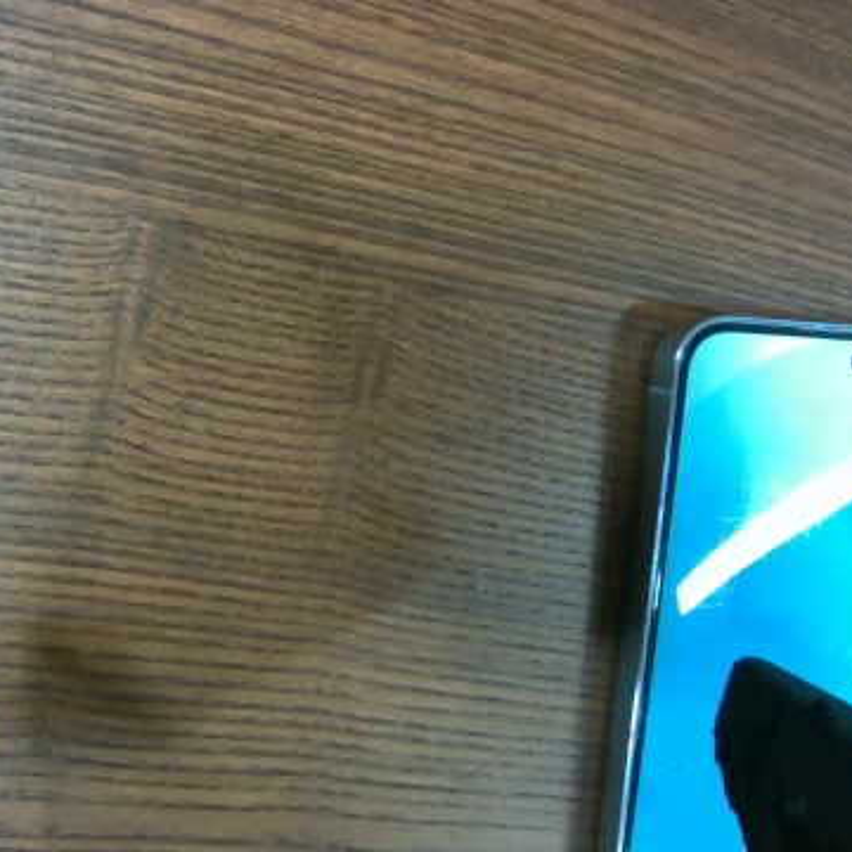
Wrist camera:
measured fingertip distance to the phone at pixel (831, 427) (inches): 3.8
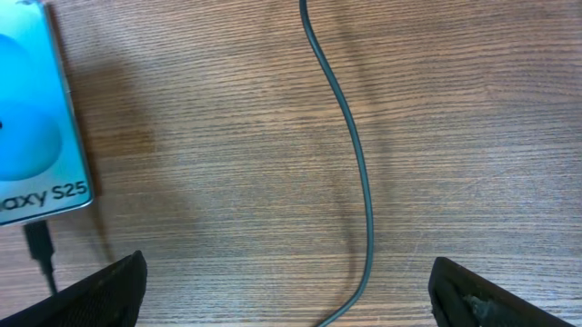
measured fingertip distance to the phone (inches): 7.5
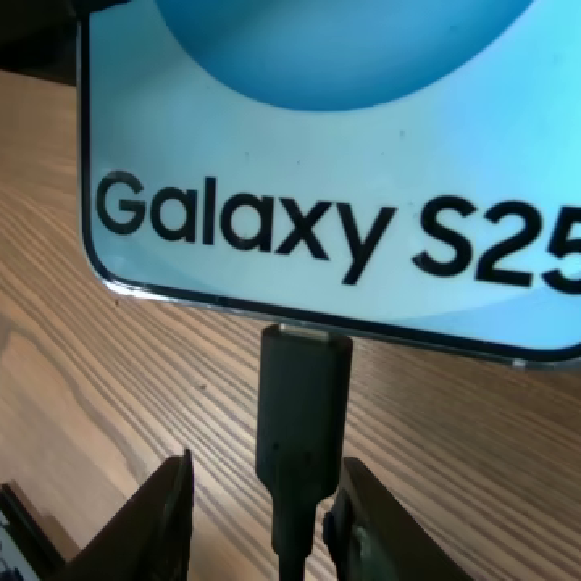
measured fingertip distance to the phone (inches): 2.4
